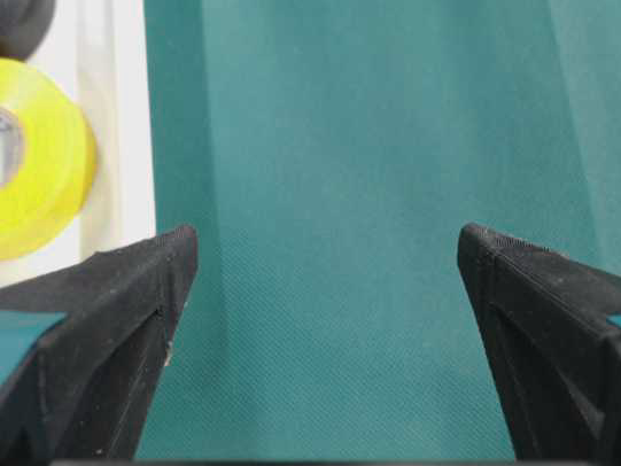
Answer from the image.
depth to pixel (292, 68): 0.288 m
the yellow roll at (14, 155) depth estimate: 0.287 m
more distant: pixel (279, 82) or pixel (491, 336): Pixel (279, 82)
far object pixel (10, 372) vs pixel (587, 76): Pixel (587, 76)
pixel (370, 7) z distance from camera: 0.292 m
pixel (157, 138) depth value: 0.285 m
